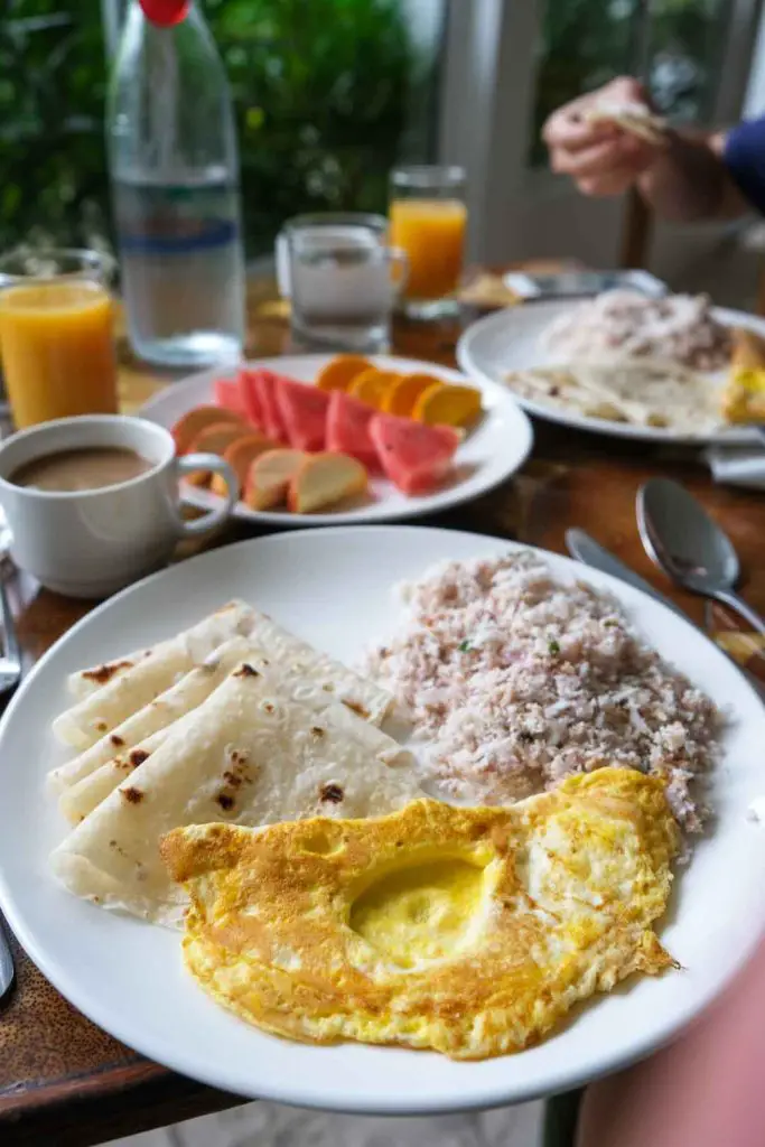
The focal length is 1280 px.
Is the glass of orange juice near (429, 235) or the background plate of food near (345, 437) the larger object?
The background plate of food
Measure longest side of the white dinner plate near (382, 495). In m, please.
Roughly 0.203 m
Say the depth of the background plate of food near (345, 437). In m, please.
Roughly 0.669 m
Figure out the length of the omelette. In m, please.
Roughly 0.169 m
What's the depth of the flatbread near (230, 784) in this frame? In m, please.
Roughly 0.473 m
